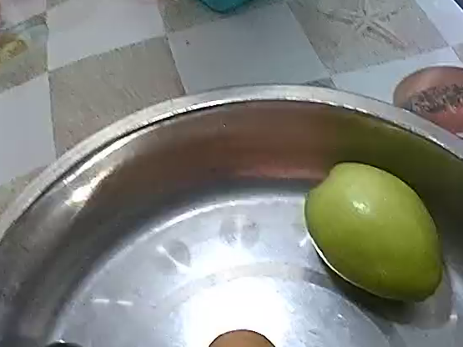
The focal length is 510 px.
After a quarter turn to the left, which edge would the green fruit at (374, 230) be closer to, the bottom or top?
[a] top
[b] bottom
a

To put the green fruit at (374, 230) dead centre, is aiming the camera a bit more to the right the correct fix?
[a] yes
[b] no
a

